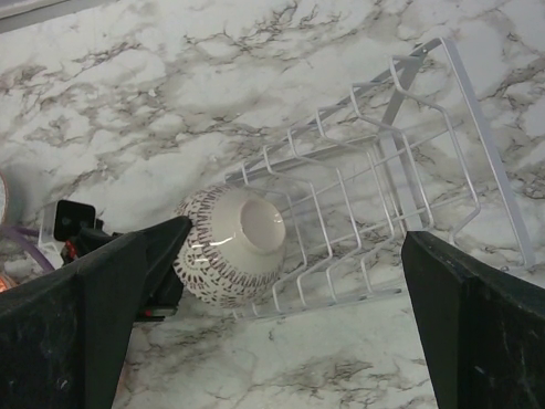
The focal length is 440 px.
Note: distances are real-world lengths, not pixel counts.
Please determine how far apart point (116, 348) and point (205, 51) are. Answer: about 476 mm
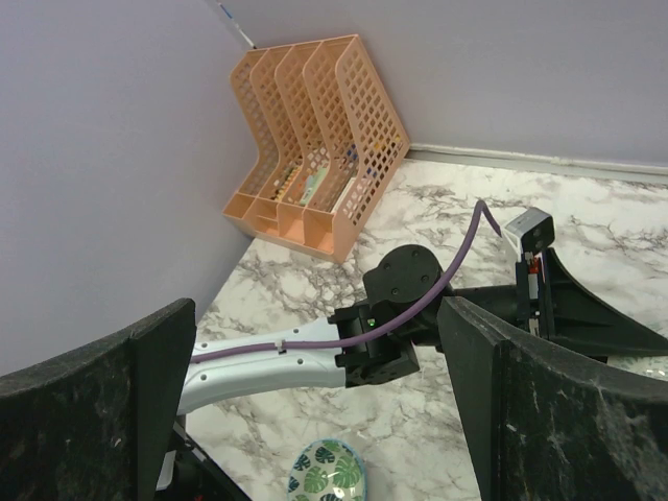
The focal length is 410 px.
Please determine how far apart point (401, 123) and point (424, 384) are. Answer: about 531 mm
